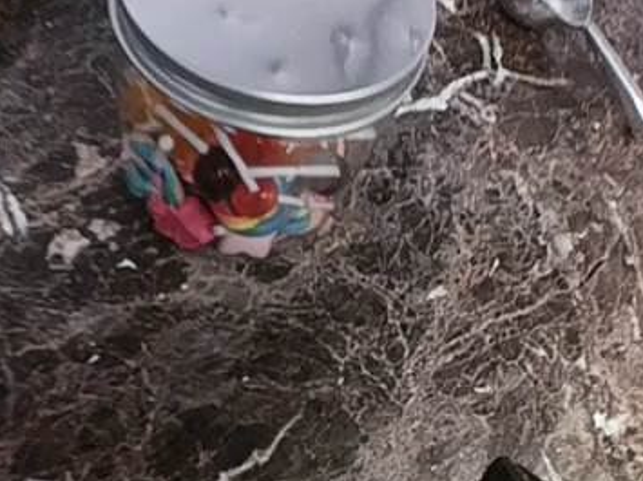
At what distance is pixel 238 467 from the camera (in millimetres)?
192

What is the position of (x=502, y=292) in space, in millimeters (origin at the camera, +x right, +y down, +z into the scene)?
(73, 21, 243)

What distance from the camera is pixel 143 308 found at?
20.4cm

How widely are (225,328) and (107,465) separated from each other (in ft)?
0.200

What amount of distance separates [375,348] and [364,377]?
1.1 centimetres

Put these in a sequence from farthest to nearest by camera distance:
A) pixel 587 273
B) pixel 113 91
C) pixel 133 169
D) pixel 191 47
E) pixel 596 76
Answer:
pixel 596 76 → pixel 587 273 → pixel 113 91 → pixel 133 169 → pixel 191 47

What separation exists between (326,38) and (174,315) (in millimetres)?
110

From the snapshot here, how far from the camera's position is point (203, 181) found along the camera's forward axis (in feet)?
0.570

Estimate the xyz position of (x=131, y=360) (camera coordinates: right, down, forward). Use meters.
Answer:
(-0.061, 0.040, 0.196)

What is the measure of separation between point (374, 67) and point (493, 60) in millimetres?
179

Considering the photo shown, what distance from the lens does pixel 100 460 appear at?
0.180m

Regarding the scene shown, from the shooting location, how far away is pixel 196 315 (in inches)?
8.17

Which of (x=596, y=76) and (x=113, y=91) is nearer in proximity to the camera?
(x=113, y=91)

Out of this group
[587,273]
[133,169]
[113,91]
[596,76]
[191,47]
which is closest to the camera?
[191,47]

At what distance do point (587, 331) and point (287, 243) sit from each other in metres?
0.133

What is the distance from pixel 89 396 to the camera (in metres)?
0.187

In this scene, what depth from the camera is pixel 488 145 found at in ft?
0.888

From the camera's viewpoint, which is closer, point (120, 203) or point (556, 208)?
point (120, 203)

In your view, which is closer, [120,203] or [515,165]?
[120,203]

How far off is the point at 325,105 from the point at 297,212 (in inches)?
2.66

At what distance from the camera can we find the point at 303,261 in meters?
0.226

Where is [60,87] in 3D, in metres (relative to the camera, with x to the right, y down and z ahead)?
(-0.103, -0.061, 0.228)

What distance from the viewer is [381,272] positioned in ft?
0.763
